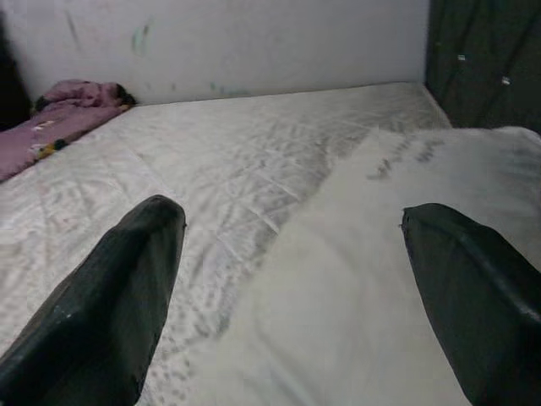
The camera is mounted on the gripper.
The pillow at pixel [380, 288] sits 28 centimeters from the camera.
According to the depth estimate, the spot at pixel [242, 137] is 106 centimeters from the camera.
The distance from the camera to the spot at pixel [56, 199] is 88 centimeters.
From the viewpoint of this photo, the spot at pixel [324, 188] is 46 centimeters away.
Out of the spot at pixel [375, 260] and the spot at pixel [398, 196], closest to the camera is the spot at pixel [375, 260].
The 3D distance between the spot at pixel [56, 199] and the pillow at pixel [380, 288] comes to 88 centimeters.
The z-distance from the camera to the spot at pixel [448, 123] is 91 centimeters.
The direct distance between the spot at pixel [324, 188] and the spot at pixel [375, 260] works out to 17 centimeters.
